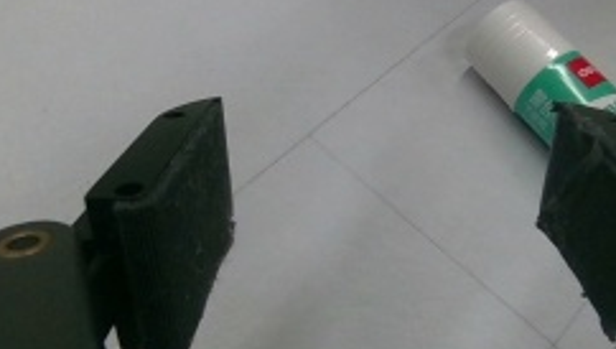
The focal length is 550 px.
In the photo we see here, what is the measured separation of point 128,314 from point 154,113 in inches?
4.13

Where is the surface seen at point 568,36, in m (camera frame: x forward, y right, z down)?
(0.194, 0.094, -0.050)

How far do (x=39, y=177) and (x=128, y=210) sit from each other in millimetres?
105

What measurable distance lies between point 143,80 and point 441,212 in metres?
0.10

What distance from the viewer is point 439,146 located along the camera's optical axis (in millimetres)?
171

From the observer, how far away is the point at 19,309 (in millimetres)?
67

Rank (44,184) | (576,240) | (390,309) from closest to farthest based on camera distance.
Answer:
(576,240), (390,309), (44,184)

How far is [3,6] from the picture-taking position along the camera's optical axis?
0.20 metres

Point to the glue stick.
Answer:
(579, 95)

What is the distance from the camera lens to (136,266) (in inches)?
3.16

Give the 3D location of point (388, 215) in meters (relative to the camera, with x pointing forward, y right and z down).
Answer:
(0.159, 0.024, 0.012)

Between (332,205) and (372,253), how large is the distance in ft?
0.06

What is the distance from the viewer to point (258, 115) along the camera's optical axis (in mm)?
178

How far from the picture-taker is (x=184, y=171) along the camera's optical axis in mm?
88

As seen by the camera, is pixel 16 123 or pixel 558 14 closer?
pixel 16 123

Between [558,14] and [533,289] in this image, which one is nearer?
[533,289]

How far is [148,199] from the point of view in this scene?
78 millimetres

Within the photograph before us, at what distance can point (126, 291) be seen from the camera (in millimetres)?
82
